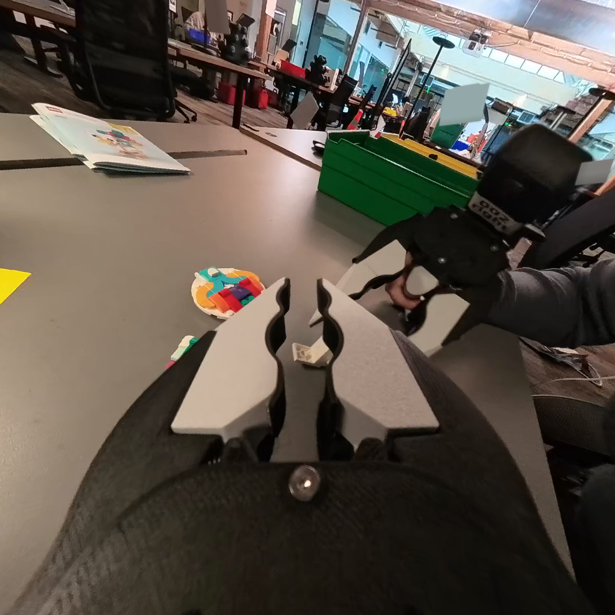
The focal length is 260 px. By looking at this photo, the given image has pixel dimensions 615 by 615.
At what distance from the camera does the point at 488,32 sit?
14.877 ft

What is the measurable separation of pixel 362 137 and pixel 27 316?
2.169 feet

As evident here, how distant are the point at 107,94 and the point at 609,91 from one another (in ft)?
21.59

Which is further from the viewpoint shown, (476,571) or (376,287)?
(376,287)

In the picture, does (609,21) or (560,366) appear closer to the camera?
(560,366)

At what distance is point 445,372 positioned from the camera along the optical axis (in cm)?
25.1

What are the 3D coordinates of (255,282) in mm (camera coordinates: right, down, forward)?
(-48, -23, 239)

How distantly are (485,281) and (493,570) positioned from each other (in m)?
0.20

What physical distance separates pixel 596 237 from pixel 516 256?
157.3 cm

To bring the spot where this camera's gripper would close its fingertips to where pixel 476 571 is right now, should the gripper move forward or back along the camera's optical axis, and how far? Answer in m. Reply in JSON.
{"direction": "back", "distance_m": 0.112}

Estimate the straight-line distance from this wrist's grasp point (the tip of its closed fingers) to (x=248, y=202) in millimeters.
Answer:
294

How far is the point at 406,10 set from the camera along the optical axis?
4883mm

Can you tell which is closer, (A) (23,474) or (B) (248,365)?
(B) (248,365)

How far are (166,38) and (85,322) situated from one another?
7.340 feet

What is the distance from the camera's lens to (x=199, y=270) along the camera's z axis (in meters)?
0.25

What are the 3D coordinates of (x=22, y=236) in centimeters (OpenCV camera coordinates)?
(-23.8, -5.9, 21.5)

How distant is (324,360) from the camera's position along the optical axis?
209mm

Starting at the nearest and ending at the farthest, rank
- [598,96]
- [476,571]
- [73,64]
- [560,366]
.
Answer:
[476,571], [73,64], [560,366], [598,96]

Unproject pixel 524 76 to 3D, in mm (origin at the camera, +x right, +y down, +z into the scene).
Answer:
(3904, -4158, 4648)

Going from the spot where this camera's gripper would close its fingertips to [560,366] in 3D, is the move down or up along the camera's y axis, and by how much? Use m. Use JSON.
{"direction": "down", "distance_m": 0.392}

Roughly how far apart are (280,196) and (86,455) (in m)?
0.42

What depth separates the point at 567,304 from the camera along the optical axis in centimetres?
30.1

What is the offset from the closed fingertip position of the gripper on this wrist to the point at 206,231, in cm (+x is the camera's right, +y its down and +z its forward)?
(-11.9, -7.4, 15.1)

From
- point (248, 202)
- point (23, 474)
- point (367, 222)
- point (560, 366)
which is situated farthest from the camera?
point (560, 366)

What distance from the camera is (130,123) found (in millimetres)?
485

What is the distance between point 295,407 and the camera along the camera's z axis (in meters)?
0.18

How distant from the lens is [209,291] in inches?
8.54
